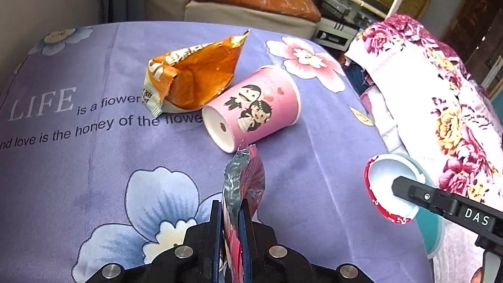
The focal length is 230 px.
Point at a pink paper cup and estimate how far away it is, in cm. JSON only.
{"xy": [264, 104], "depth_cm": 21.4}
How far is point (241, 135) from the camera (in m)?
0.210
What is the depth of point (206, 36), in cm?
35.8
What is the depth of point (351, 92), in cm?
36.1
